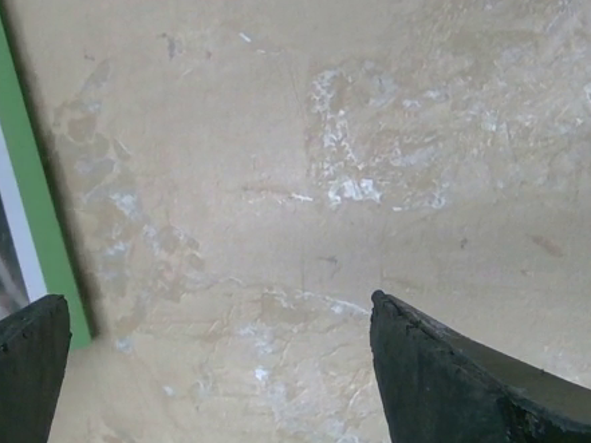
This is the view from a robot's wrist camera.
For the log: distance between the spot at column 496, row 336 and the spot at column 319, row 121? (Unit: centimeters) 14 cm
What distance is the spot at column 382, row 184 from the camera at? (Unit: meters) 0.31 m
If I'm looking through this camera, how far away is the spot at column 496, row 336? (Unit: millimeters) 298 mm
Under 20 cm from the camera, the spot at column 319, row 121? no
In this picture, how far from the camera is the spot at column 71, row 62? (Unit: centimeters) 39 cm
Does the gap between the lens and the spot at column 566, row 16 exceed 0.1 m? yes
